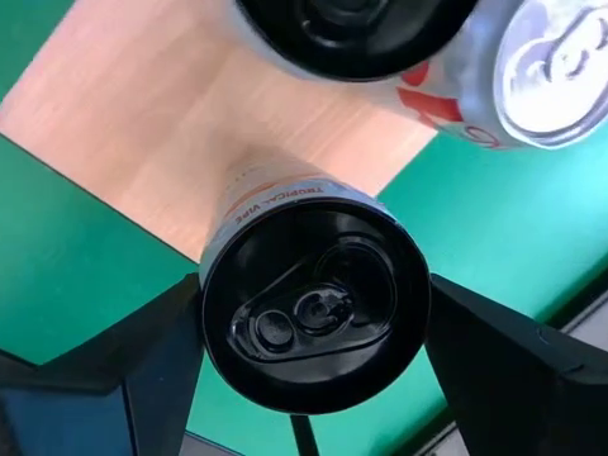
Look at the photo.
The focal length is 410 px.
Give me the difference in range between the point at x=75, y=204 and the point at x=103, y=133, the first being farther. (in millimetres) Tell me briefly.
Answer:
55 mm farther.
Is the point at x=514, y=167 farther from the camera than the point at x=43, y=289?
Answer:
yes
What distance is the point at x=90, y=207 from the camera at in millimetres? Tell me briefly.
Answer:
Looks like 269 mm.
